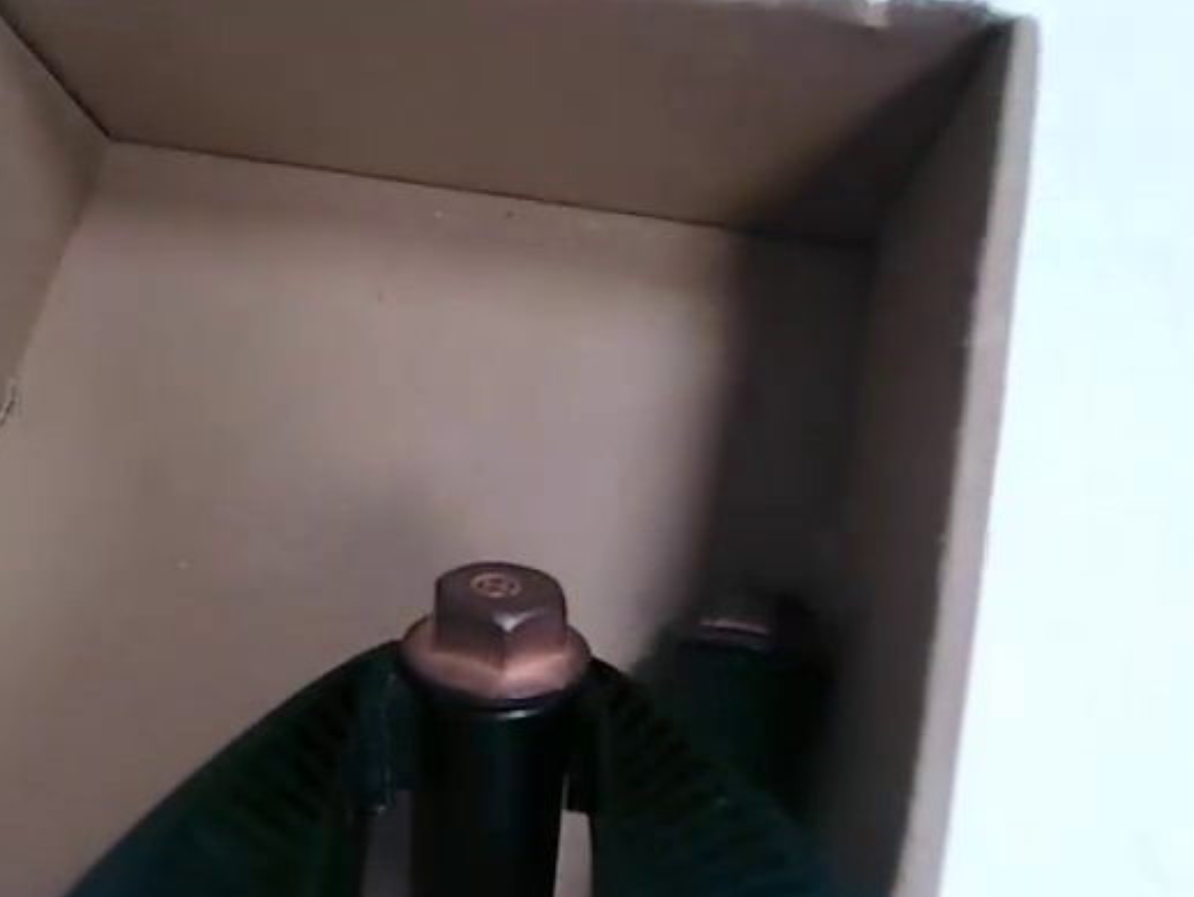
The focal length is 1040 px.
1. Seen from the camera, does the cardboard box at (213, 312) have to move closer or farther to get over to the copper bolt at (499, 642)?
closer
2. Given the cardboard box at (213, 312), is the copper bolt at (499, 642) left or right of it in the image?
right
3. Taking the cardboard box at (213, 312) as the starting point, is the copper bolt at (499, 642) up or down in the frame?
down
